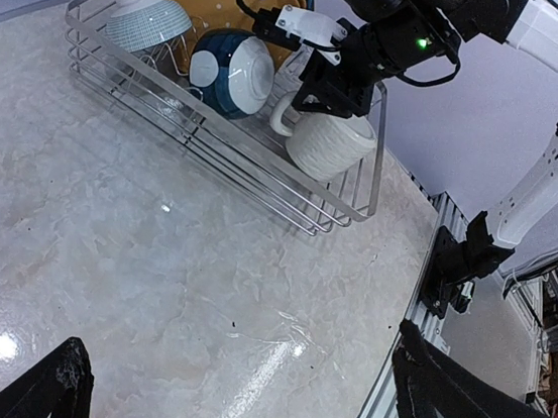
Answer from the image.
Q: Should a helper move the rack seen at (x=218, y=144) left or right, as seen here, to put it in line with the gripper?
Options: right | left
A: right
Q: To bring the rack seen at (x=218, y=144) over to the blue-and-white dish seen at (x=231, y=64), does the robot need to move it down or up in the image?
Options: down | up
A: up
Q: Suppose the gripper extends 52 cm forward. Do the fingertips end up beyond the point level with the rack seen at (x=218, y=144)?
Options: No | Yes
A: Yes
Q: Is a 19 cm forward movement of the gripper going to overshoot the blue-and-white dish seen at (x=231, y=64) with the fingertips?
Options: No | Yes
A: No
